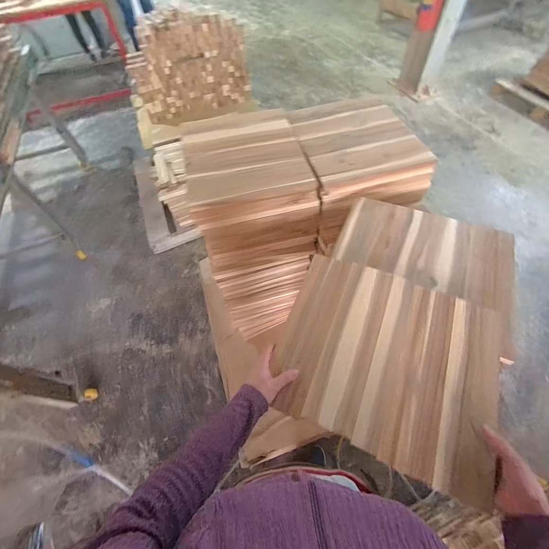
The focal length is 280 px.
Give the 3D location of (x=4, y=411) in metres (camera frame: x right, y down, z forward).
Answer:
(-1.212, 0.615, 1.235)

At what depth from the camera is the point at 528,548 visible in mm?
365

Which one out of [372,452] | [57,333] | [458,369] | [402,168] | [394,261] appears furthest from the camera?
[57,333]

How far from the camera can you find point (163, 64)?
2251 mm

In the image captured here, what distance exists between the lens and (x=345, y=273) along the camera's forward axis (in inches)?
24.82

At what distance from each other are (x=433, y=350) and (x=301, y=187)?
20.20 inches

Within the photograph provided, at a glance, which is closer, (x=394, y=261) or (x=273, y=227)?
(x=394, y=261)

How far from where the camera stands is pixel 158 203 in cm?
184.0

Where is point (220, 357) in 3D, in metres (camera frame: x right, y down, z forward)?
(-0.260, 0.399, 1.330)

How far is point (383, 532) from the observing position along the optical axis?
252 mm

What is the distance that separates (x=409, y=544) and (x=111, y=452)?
1401mm

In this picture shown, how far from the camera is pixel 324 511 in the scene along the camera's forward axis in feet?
0.865

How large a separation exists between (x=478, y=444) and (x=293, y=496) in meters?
0.360

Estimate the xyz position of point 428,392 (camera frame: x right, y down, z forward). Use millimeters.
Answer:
(277, 211, 494)

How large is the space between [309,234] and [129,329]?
4.076 feet

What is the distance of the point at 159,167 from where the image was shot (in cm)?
179.2

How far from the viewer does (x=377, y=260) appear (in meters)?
0.671

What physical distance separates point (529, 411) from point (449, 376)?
3.867 feet

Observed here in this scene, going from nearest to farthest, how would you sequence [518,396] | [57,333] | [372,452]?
[372,452] → [518,396] → [57,333]

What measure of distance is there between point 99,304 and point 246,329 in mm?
989

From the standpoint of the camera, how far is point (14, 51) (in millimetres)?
1819

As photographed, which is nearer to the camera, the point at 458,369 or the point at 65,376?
the point at 458,369

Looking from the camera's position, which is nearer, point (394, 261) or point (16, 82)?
point (394, 261)
